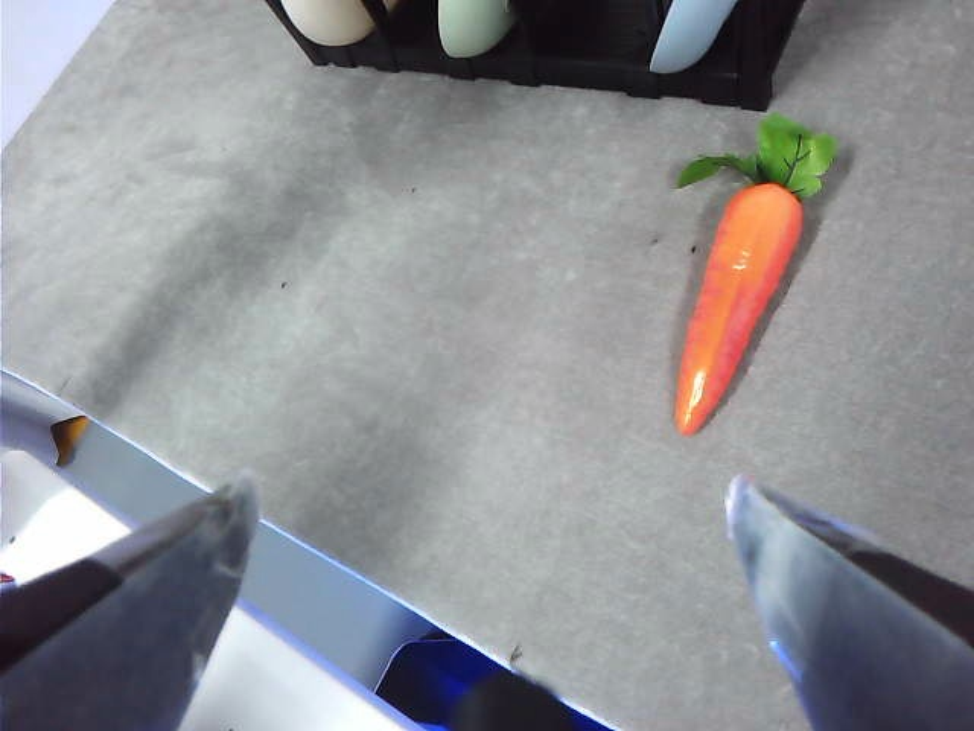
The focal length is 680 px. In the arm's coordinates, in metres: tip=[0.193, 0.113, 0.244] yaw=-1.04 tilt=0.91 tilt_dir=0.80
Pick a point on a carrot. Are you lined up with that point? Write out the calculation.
Carrot: pixel (738, 305)
Where the gripper would land, going straight down: (652, 642)
Offset right in the image ≈ 0.063 m
Offset up in the image ≈ 0.158 m
Image right, in the arm's axes = (cos(yaw), sin(yaw)) = (cos(-1.04), sin(-1.04)) = (0.506, -0.862)
Image up, in the arm's axes = (-sin(yaw), cos(yaw)) = (0.862, 0.506)
Move = offset right × image right + offset up × image up = 0.063 × (0.506, -0.862) + 0.158 × (0.862, 0.506) = (0.168, 0.026) m
New position = tip + move = (0.193, 0.113) + (0.168, 0.026) = (0.361, 0.139) m
Length of the move = √(0.168² + 0.026²) = 0.170 m
Lined up (within 0.02 m)? 0.170 ≥ 0.02, so no
